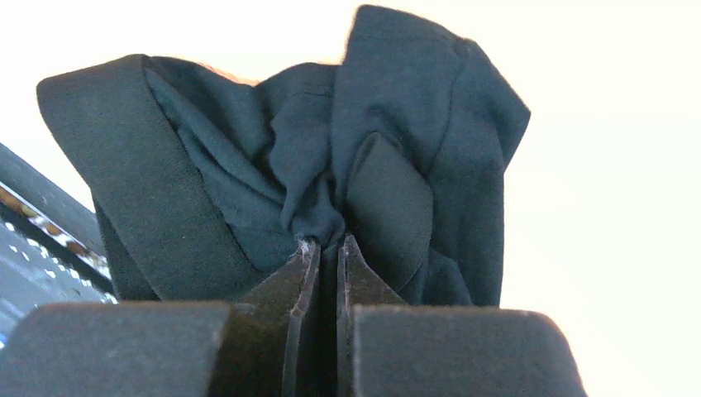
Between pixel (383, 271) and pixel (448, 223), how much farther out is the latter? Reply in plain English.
Measured from the camera, pixel (448, 223) sits behind pixel (383, 271) by 2.2 cm.

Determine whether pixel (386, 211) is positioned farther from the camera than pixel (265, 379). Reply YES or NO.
YES.

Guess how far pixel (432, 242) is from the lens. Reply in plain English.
In this image, the depth of pixel (432, 242) is roughly 16.1 cm.

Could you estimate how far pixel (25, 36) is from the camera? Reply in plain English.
Measured from the camera, pixel (25, 36) is 14.7 cm away.

